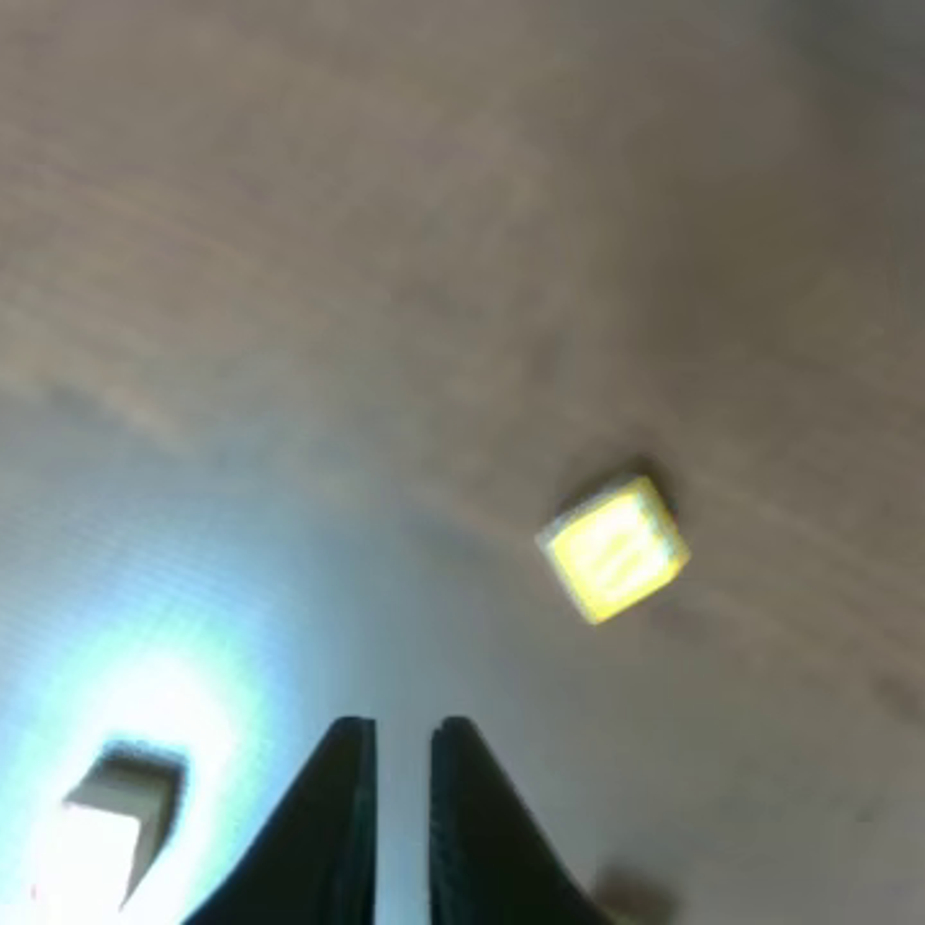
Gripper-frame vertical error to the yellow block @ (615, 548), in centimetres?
It's 6.3 cm down.
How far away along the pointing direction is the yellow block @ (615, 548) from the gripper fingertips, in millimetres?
147 mm in the pointing direction.
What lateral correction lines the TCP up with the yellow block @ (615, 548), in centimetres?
6.7 cm to the right, roughly.
